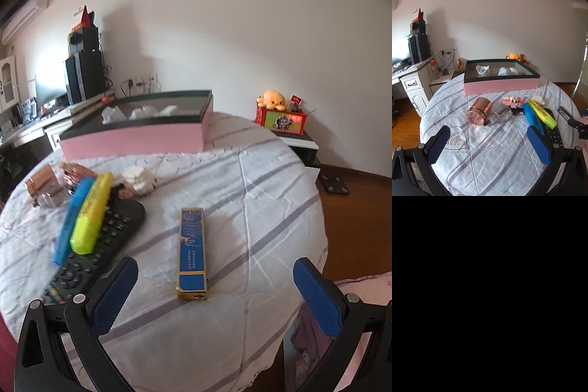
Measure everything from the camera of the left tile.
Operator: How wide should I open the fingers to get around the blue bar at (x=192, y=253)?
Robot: Just about 0.7 in.
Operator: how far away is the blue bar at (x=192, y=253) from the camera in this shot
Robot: Looks like 5.1 in.
